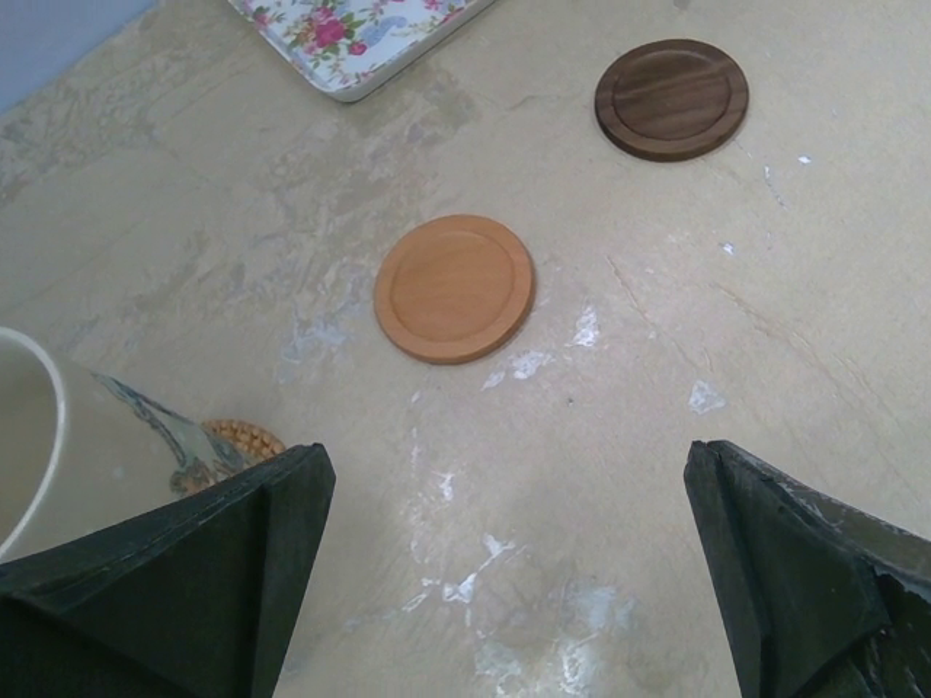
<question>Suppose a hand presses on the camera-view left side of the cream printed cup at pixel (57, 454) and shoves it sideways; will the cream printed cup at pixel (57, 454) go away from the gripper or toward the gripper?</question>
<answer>toward the gripper</answer>
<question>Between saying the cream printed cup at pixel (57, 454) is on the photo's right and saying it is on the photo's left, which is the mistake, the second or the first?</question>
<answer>the first</answer>
